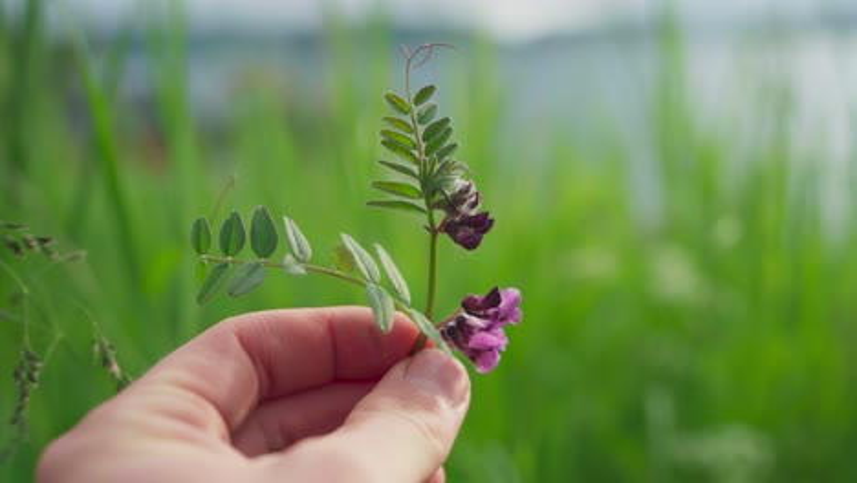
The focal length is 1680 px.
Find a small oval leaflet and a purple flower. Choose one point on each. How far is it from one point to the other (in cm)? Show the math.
Small oval leaflet: pixel (394, 275), depth ≈ 42.4 cm
Purple flower: pixel (484, 326), depth ≈ 41.1 cm
Gap across the image ≈ 2.5 cm
Depth gap = 42.4 − 41.1 = 1.3 cm
Straight-line distance = √(gap across the image² + depth gap²) = √(2.5² + 1.3²) = 2.8 cm
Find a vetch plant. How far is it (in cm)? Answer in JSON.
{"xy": [367, 268], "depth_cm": 41.8}
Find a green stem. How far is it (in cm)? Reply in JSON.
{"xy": [427, 203], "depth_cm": 41.4}
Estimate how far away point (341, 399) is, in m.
0.443
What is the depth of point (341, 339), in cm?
43.7
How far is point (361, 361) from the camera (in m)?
0.441
